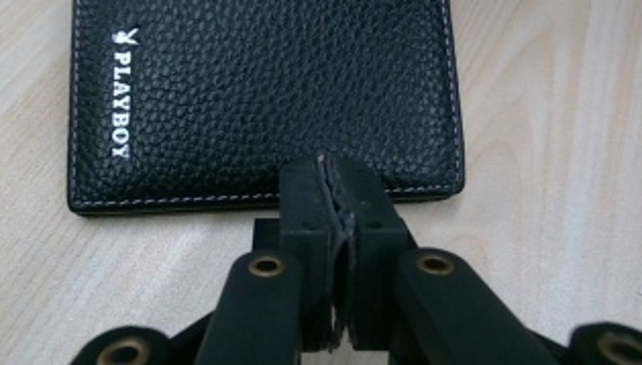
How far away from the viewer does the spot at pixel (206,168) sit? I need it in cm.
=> 10.9 centimeters
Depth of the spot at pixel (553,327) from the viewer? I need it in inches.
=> 4.4 inches
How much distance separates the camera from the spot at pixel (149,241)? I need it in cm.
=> 11.0 centimeters
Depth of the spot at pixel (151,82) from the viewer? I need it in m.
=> 0.111 meters
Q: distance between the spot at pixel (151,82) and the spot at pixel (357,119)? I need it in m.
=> 0.054 meters
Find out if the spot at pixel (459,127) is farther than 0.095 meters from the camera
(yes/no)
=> yes
